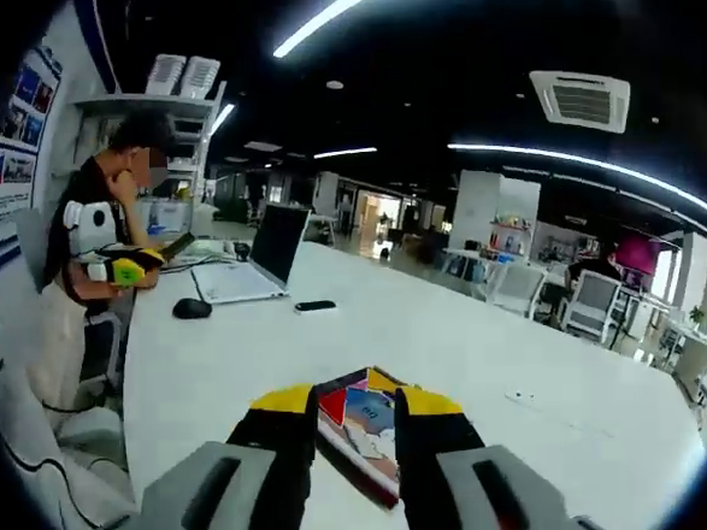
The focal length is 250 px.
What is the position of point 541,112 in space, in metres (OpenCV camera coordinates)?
(2.046, -1.683, 1.824)

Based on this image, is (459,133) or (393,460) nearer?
(393,460)

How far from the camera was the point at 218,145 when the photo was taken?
15.198ft

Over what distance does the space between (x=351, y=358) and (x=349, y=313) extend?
21.4 centimetres

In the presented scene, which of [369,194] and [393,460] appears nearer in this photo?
[393,460]

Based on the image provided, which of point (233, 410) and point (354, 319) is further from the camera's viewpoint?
point (354, 319)

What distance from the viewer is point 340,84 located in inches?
105.10

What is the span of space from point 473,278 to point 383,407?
184.80 inches

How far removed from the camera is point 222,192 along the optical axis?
498.1 centimetres

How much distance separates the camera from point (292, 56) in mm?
2120

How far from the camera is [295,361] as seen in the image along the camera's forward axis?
423 mm

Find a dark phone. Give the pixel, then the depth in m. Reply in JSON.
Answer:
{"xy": [317, 306], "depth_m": 0.673}

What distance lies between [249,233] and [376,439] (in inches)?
218.00

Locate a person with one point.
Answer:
(117,190)

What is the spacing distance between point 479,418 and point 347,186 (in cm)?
516.4

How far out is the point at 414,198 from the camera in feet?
16.295

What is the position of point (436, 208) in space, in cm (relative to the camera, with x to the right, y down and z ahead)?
(169.4, -114.9, 491.4)

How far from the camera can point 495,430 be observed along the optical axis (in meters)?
0.282

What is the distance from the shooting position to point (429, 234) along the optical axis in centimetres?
485.4
